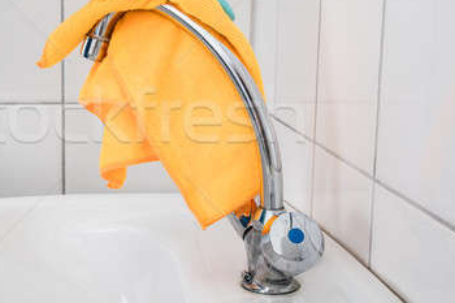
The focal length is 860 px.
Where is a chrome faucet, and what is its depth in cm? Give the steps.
Location: (271, 217)
Endpoints: (156, 9), (297, 288)
Size in pixels = sqrt((297 - 156)^2 + (288 - 9)^2) = 313 px
True size: about 24.5 cm
Depth = focal length * true size / size in pixels = 860 * 24.5 / 313 = 67.3 cm
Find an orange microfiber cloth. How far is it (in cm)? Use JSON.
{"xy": [170, 94], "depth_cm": 70.2}
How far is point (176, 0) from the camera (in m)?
0.67
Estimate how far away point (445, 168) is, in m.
0.61
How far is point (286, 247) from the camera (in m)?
0.67
